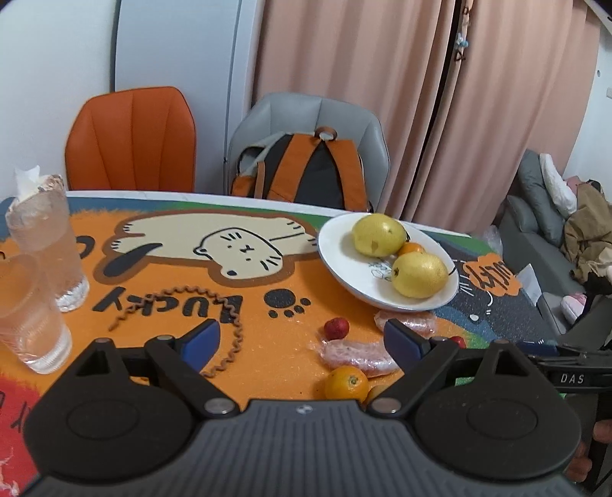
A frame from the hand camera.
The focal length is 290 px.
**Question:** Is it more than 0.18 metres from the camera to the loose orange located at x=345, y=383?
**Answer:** yes

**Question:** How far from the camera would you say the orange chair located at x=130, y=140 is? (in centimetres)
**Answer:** 80.8 centimetres

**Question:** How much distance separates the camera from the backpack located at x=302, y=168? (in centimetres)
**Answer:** 72.2 centimetres

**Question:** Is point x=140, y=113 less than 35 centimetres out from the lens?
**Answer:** no

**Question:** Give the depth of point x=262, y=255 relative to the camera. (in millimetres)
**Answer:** 392 millimetres

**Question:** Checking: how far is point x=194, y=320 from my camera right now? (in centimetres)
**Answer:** 28.5 centimetres

